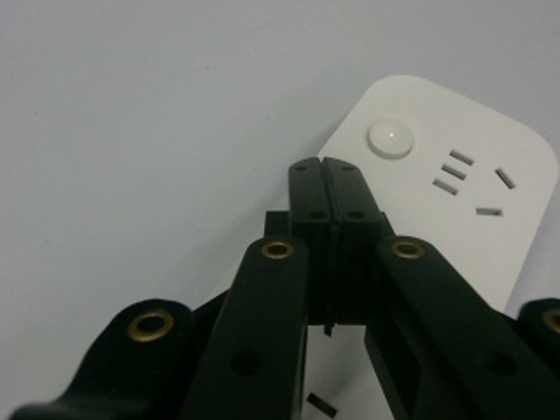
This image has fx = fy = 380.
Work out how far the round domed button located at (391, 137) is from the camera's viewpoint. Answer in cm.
12.1 cm.
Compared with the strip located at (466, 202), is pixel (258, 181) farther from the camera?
Yes.
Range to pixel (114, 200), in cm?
15.1 cm.
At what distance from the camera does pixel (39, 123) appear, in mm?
169 mm.
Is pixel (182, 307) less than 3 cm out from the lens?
No.
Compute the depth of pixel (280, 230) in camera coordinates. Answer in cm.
9.0 cm.
